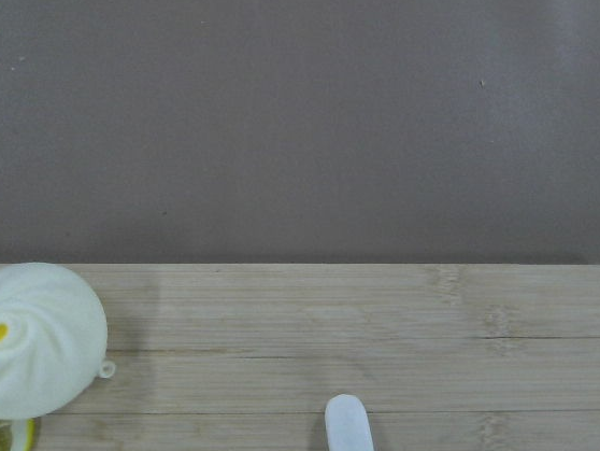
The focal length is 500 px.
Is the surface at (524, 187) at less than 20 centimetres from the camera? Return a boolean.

False

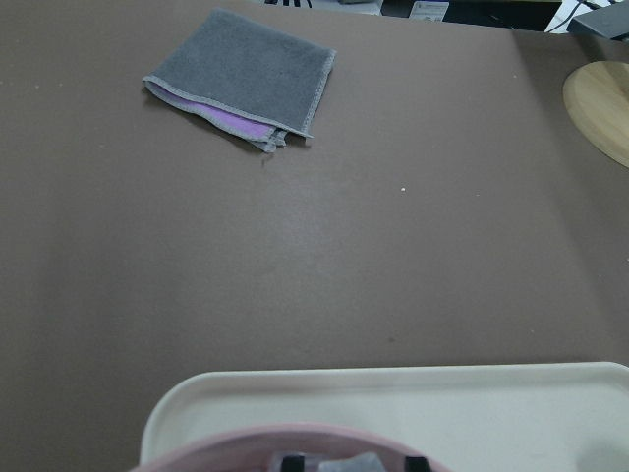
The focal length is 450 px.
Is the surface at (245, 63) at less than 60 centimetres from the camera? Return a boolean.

True

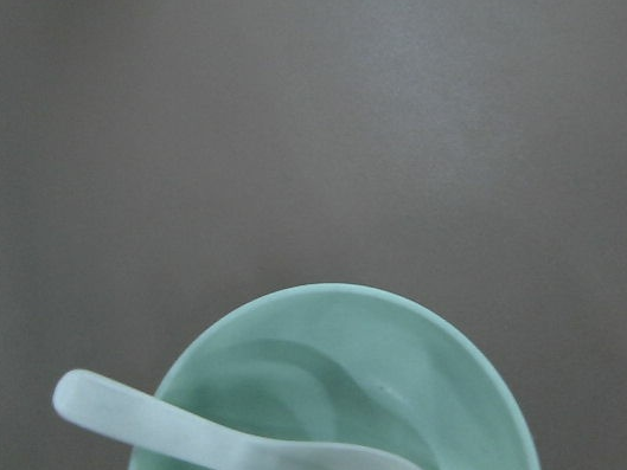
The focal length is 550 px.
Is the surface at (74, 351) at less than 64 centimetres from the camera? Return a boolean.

True

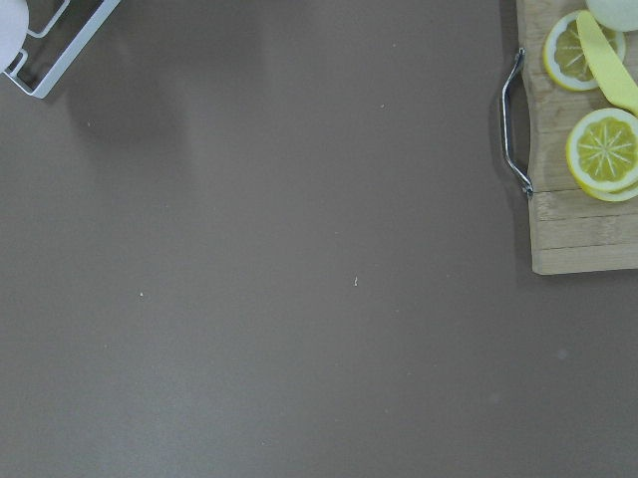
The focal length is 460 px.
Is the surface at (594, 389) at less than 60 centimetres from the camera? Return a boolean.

True

